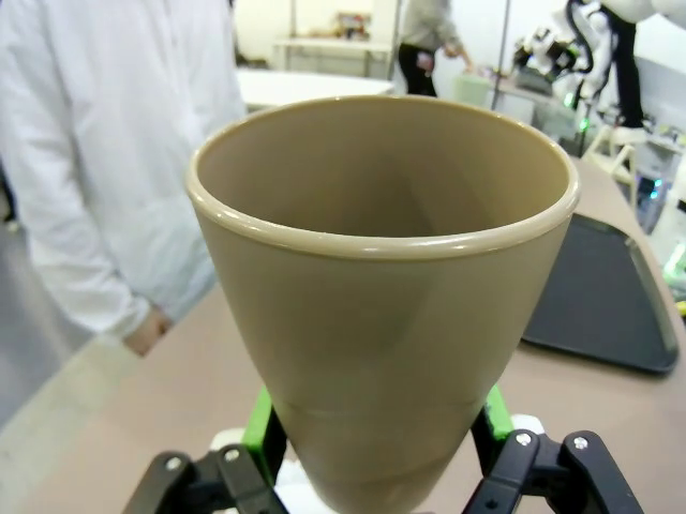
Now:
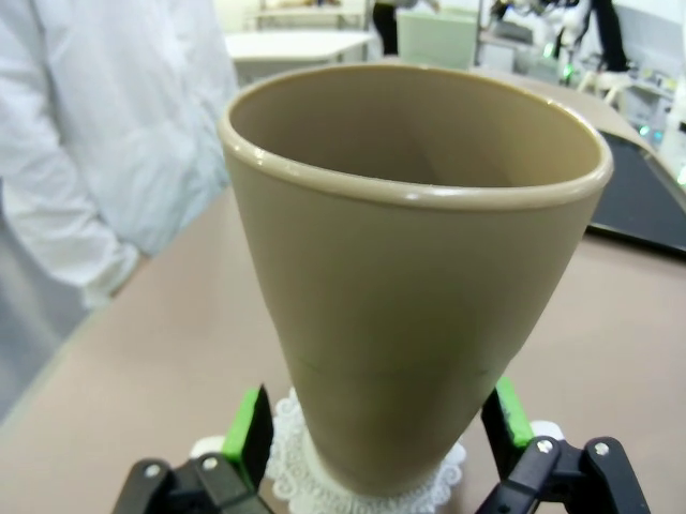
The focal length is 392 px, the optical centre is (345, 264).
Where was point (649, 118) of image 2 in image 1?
[663, 171]
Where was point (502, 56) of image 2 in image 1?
[521, 107]
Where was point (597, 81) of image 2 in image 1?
[612, 137]
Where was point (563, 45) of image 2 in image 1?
[582, 98]
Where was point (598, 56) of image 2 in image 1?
[617, 107]
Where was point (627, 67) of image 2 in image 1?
[643, 124]
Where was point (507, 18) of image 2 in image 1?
[529, 65]
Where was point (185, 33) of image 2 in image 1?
[202, 105]
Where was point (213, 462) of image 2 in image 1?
on the gripper
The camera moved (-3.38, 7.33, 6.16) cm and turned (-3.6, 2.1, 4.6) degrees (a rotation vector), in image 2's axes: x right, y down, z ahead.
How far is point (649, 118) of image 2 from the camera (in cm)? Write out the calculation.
Match in image 1: (663, 171)
Lens distortion: too large to triangulate
Depth by eye ≈ 178.1 cm
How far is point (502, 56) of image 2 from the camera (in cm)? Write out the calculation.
Match in image 1: (521, 107)
Lens distortion: too large to triangulate
Depth by eye ≈ 226.9 cm
